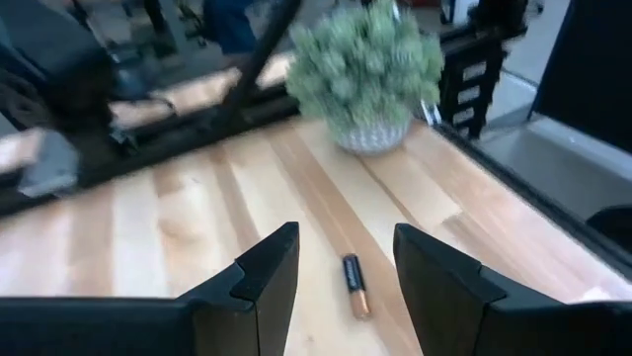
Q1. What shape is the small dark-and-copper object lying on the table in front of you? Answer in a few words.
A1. A cylinder

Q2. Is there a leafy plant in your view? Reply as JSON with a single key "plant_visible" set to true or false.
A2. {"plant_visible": true}

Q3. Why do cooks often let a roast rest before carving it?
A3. Resting helps the meat keep its juices, so less runs out when it is cut.

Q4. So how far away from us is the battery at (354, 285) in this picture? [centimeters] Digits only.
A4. 24.2

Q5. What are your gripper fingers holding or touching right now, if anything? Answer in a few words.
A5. Nothing, they're empty

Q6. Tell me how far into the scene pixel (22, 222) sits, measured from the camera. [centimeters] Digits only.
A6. 34.2

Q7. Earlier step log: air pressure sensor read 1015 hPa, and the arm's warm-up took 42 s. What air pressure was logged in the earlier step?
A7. The logged air pressure was 1015 hPa.

